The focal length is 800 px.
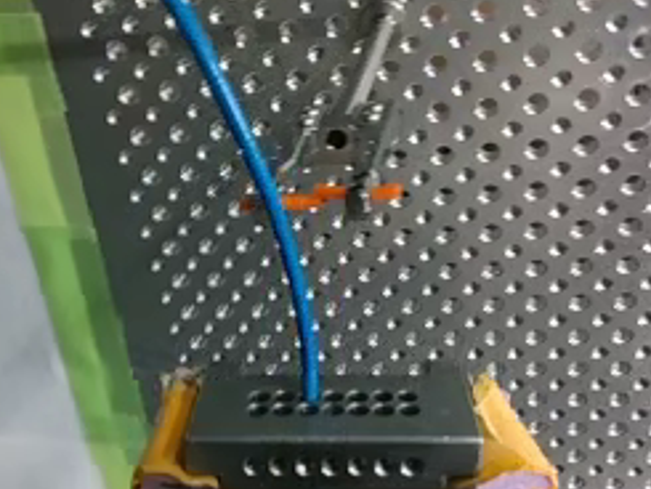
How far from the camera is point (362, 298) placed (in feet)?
1.327

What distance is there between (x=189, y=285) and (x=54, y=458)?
181 millimetres

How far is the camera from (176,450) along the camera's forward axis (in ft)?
0.368

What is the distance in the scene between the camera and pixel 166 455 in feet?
0.364

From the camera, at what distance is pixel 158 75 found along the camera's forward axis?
0.364 meters

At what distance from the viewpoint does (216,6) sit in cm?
34.5

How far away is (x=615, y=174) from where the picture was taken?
35.0cm

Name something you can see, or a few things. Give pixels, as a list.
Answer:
- blue cable [275,195]

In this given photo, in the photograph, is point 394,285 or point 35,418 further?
point 35,418

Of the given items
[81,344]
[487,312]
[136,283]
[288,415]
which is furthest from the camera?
[81,344]

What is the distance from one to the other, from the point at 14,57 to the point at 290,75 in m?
0.129

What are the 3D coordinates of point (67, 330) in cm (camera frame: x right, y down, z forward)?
(-14.6, 4.9, 45.1)

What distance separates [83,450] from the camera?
0.500m

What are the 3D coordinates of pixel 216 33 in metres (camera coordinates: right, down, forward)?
(-0.047, -0.090, 0.350)

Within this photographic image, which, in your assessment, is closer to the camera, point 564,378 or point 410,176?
point 410,176

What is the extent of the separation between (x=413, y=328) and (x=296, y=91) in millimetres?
134

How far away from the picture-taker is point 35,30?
36.4cm

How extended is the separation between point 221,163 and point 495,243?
0.134 meters
